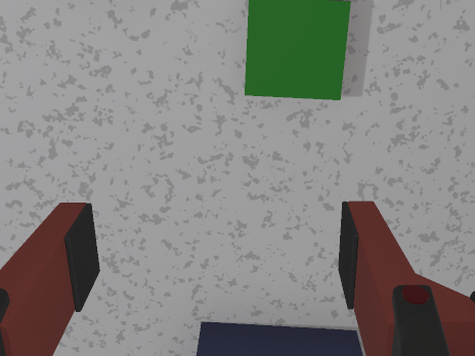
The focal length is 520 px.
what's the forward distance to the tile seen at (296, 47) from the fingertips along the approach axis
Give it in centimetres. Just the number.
16.5
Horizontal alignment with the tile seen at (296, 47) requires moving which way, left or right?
right
